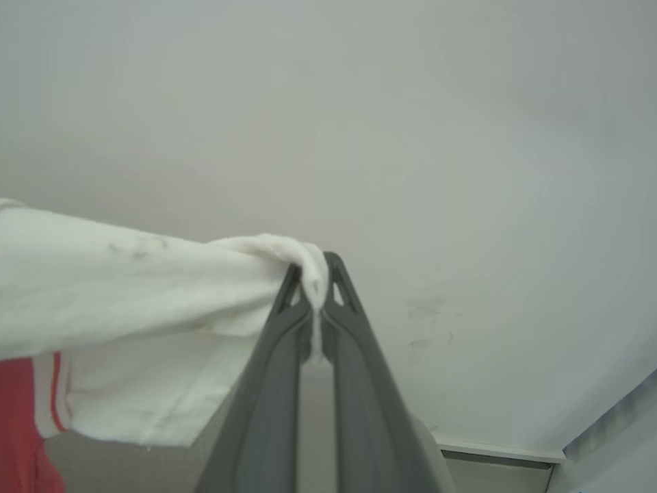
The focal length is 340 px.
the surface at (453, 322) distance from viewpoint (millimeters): 611
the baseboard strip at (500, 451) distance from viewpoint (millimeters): 799
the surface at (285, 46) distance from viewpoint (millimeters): 392
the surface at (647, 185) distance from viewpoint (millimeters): 484
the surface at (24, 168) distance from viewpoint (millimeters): 450
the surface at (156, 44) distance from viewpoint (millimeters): 384
